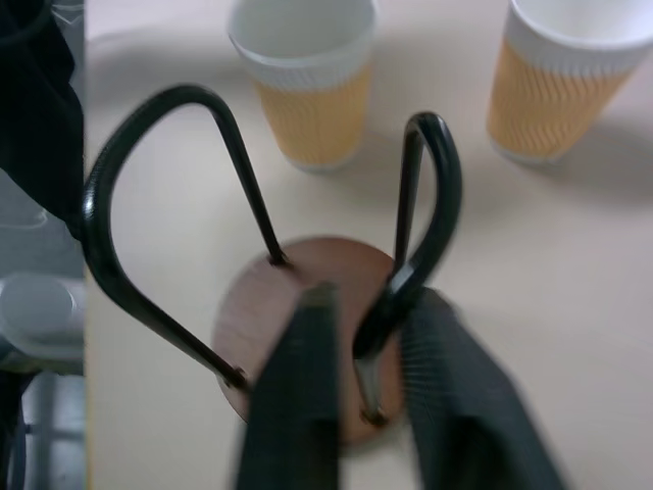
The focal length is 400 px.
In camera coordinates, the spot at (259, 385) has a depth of 66 mm.
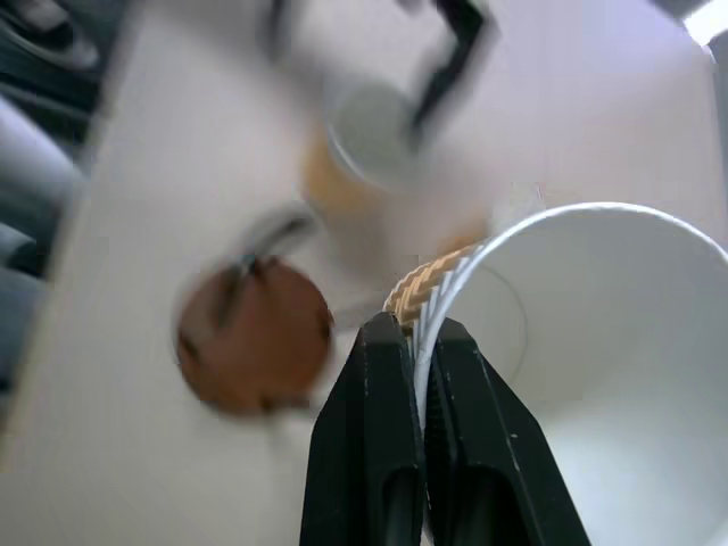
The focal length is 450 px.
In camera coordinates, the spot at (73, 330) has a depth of 248 mm.
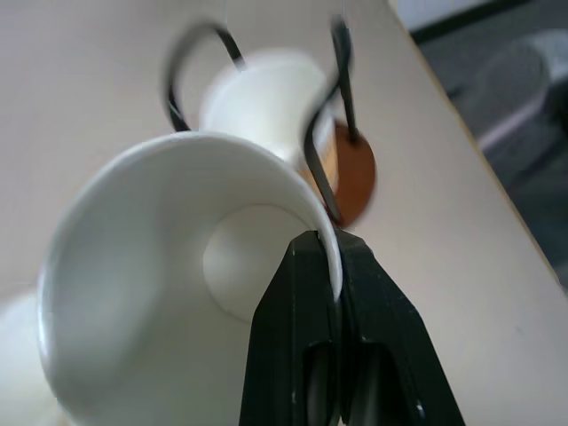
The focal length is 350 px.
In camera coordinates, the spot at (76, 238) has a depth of 76 mm.
